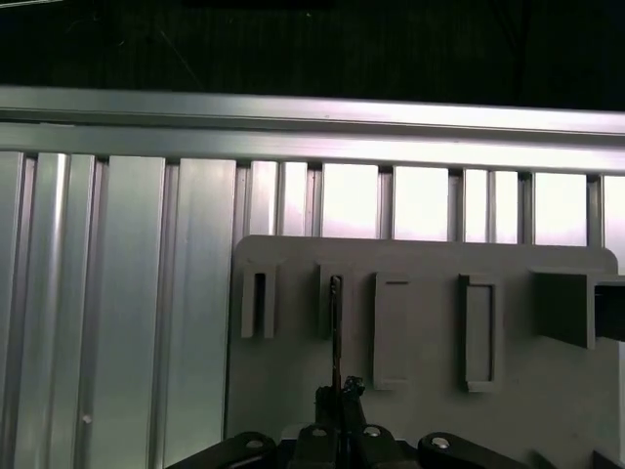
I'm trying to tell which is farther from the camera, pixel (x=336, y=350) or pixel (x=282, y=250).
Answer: Pixel (x=282, y=250).
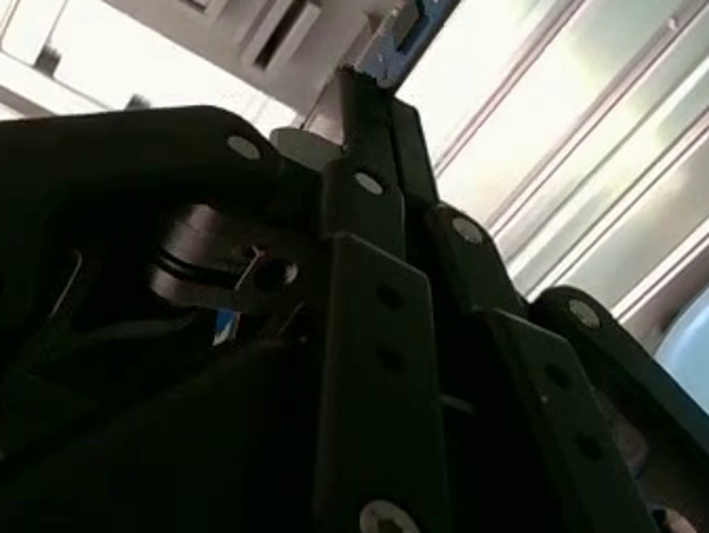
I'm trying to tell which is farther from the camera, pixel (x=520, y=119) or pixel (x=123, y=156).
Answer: Pixel (x=520, y=119).
